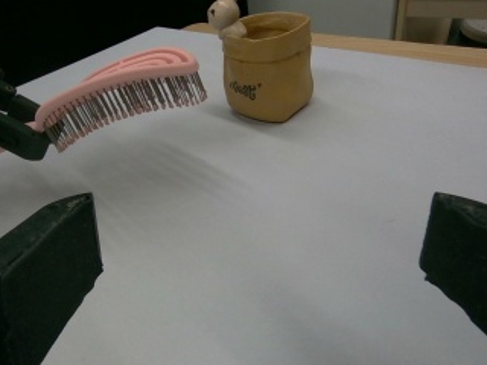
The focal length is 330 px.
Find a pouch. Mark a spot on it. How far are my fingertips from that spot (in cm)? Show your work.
Where the fingertips would meet: pixel (255, 201), depth ≈ 11.2 cm
Pouch: pixel (268, 64), depth ≈ 26.7 cm
Forward = object depth - fingertip depth = 26.7 - 11.2 = 15.5 cm
Right of the fingertips ≈ 2.3 cm
Down from the fingertips ≈ -10.2 cm
Total distance = √(forward² + right² + down²) = √(15.5² + 2.3² + (-10.2)²) = 18.7 cm
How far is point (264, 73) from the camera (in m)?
0.273
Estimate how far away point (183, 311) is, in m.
0.177
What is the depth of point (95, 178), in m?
0.291
